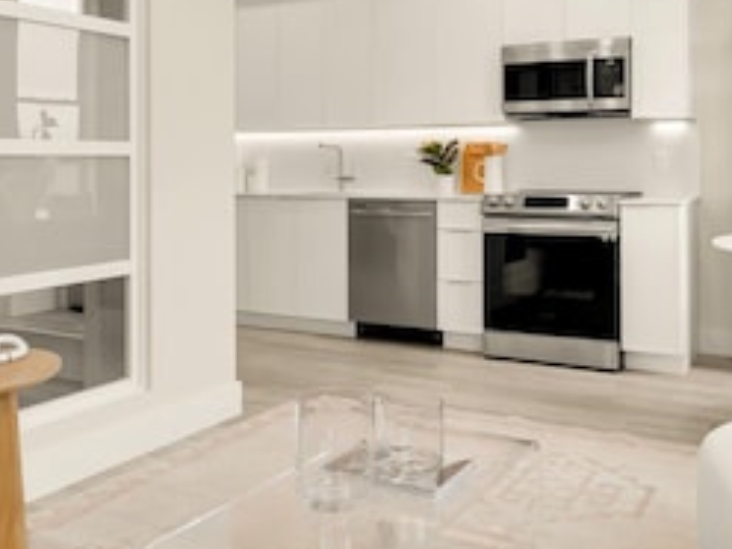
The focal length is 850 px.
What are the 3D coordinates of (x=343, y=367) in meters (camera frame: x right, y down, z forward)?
(-0.11, 0.50, 4.99)

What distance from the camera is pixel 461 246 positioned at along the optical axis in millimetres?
5293

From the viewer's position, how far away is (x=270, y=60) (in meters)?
5.99

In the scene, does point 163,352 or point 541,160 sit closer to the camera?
point 163,352

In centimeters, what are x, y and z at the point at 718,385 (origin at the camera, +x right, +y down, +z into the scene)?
(186, 56, 447)

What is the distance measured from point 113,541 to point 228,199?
5.16ft

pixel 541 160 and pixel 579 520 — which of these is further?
pixel 541 160

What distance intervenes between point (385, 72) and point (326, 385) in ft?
7.05

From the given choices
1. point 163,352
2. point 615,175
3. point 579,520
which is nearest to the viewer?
point 579,520

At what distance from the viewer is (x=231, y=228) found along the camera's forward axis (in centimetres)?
387

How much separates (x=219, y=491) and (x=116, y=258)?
38.8 inches

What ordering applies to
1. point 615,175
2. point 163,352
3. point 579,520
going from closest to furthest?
1. point 579,520
2. point 163,352
3. point 615,175

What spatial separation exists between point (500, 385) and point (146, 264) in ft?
6.57

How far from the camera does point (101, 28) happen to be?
3241mm

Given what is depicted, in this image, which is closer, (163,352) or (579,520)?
(579,520)

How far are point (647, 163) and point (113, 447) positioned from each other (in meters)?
3.37

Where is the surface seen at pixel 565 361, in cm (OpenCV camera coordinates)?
(116, 48, 495)

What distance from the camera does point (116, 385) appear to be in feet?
11.4

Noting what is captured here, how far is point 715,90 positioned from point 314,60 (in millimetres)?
2650

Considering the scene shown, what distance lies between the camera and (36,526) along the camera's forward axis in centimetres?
287

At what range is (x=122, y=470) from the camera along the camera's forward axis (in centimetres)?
334

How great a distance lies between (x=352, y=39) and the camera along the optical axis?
561 cm

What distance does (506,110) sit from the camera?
16.6 feet
